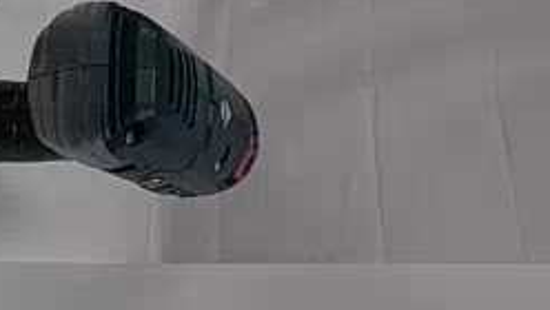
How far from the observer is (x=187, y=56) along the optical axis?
0.457ft

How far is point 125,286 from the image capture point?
10.28 inches

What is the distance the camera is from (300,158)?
0.902 metres

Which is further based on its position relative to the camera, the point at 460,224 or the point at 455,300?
the point at 460,224

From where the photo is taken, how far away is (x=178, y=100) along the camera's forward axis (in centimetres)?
12.9

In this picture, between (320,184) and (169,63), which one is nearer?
(169,63)

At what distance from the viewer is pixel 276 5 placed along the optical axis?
991 millimetres

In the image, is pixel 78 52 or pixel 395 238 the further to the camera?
pixel 395 238

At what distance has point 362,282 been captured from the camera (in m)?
0.270

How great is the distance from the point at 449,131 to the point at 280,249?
379mm

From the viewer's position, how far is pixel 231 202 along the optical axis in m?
0.871

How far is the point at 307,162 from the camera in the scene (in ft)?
2.954

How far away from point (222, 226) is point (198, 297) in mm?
600

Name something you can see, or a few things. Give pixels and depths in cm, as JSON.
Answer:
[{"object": "drill", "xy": [165, 116], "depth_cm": 12.4}]

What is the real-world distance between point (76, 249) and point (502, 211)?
0.736 m

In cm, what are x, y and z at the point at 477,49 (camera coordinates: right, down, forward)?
(38.4, -20.2, 98.3)

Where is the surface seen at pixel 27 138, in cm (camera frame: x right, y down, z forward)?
(-8.5, -0.6, 15.4)

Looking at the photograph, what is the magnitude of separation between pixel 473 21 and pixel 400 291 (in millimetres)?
864
